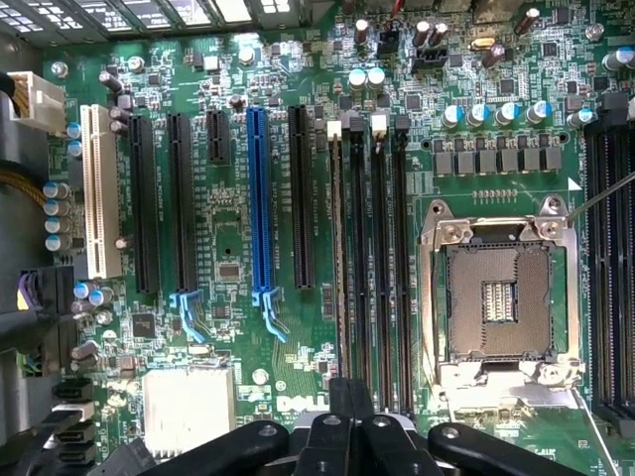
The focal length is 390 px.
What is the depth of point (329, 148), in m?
0.185
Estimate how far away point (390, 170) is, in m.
0.196
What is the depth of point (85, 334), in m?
0.209
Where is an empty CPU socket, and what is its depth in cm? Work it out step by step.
Position in the image: (499, 297)
Edges: (497, 244), (500, 359)
Apparent size = √((500 - 497)² + (359 - 244)²) = 115 px
Physical size ≈ 5.7 cm
Depth = focal length × physical size / apparent size = 390 × 5.7 / 115 = 19.3 cm
